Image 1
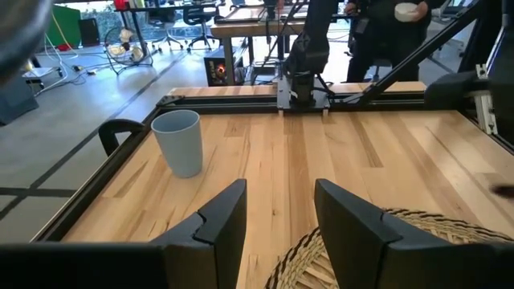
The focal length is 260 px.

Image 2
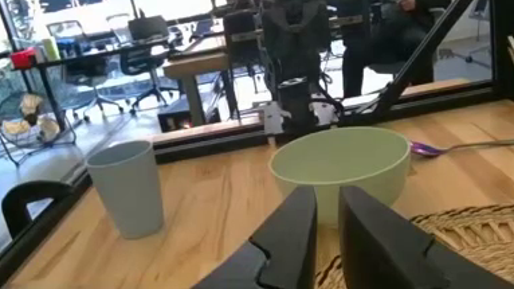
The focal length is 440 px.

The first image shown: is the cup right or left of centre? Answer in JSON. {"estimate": "left"}
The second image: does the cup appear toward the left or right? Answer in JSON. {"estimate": "left"}
